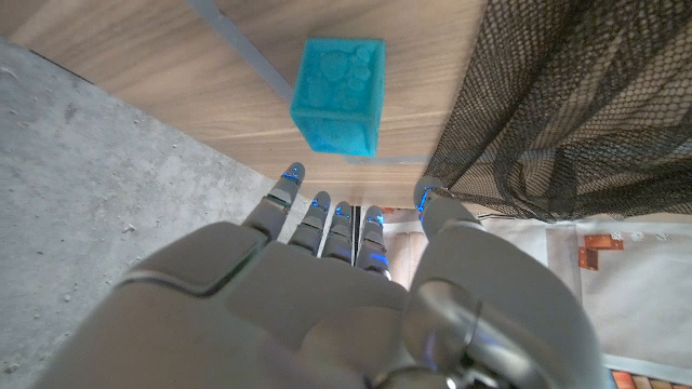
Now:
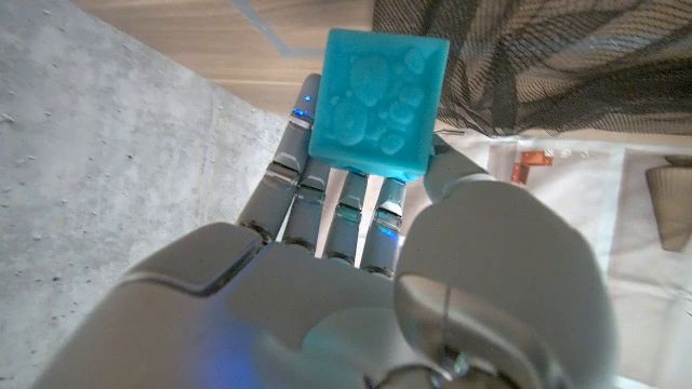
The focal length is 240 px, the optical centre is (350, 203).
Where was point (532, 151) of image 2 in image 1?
[596, 235]
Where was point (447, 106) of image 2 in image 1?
[502, 197]
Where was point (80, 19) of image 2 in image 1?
[194, 148]
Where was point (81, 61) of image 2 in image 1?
[189, 177]
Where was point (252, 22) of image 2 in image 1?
hidden
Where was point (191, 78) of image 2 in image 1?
[262, 180]
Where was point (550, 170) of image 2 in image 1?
[624, 254]
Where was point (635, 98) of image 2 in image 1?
out of view
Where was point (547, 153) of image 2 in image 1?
[615, 237]
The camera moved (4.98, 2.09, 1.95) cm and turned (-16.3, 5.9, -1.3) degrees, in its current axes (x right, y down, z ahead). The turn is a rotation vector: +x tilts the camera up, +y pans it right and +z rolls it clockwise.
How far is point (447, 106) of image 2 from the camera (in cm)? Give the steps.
Same point in image 1: (502, 197)
Lens distortion: small, but non-square pixels can throw off triangulation
Depth by eye: about 34.1 cm
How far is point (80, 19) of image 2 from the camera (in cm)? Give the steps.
Same point in image 1: (194, 148)
Lens distortion: small, but non-square pixels can throw off triangulation
Depth by eye: about 28.8 cm
